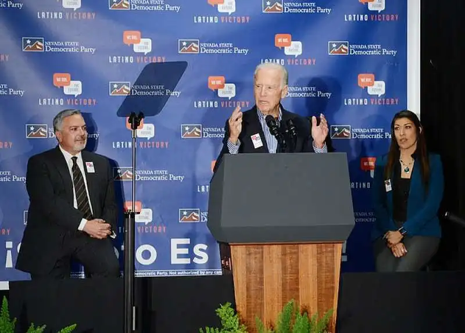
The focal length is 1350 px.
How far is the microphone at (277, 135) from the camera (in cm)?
575.0
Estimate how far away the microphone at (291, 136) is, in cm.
590.6
